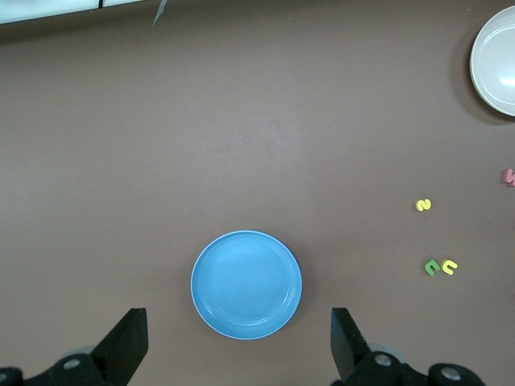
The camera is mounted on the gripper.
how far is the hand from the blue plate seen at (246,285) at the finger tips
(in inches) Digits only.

16.5

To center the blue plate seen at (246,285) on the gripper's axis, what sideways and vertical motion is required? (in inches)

left by 0.6; down by 5.4

